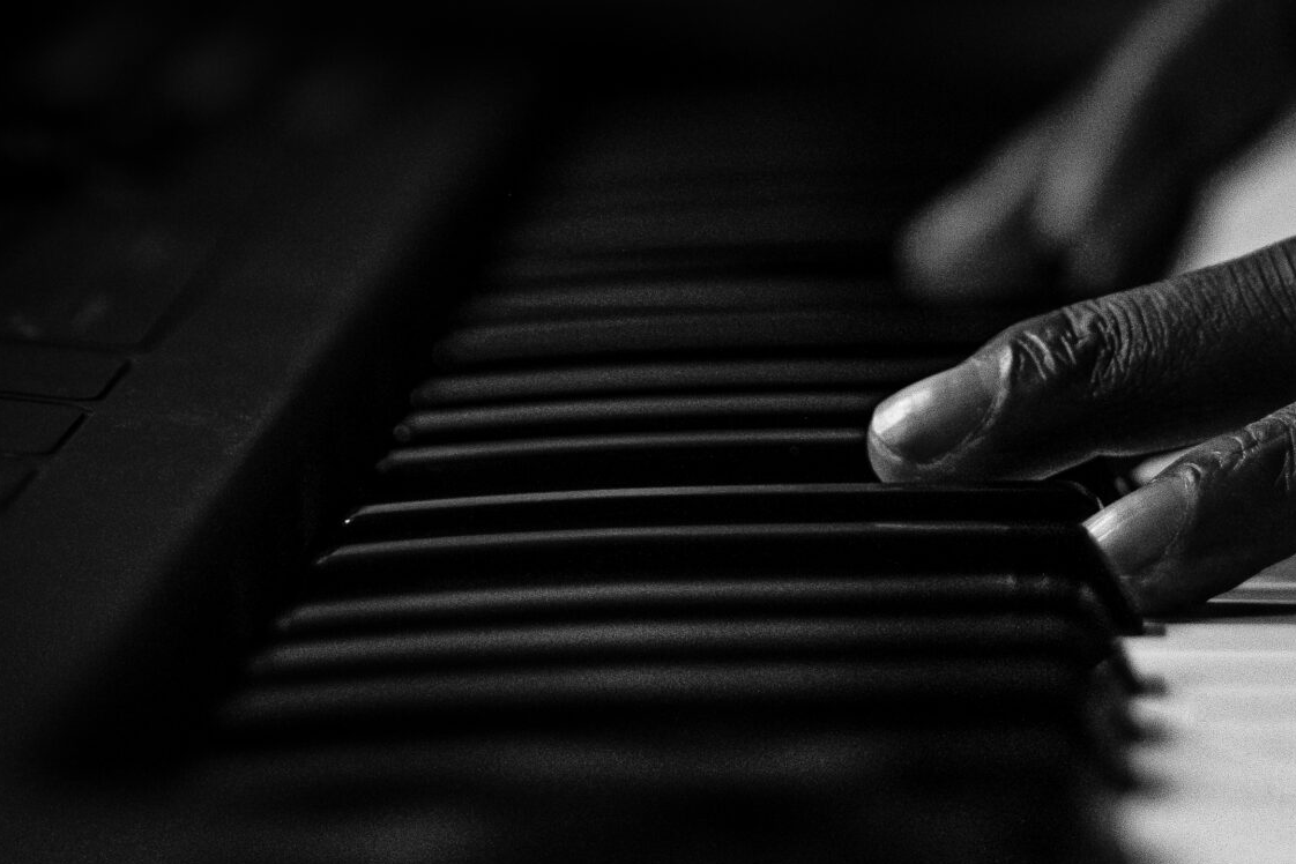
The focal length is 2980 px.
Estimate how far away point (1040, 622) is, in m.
0.327
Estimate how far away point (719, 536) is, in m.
0.341
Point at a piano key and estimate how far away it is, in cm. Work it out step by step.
Location: (661, 764)
Opposite edges: (199, 773), (1078, 754)
Span in the image = sqrt((1078 - 199)**2 + (773 - 754)**2) = 879 px
Physical span ~ 9.0 cm
Depth = focal length * physical span / span in the image = 2980 * 9.0 / 879 = 30.5 cm
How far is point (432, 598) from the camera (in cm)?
33.4
